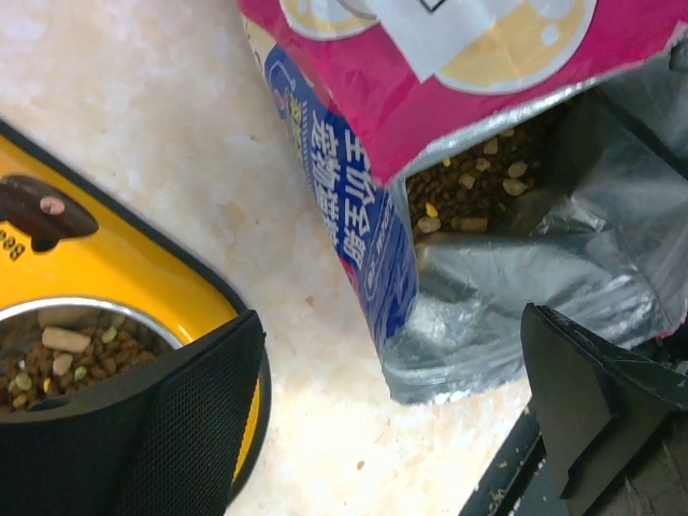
Query: Could you estimate how far the pet food bag @ (411, 80) is from the fingertips of the gripper? Write numbers in words.
Result: eight centimetres
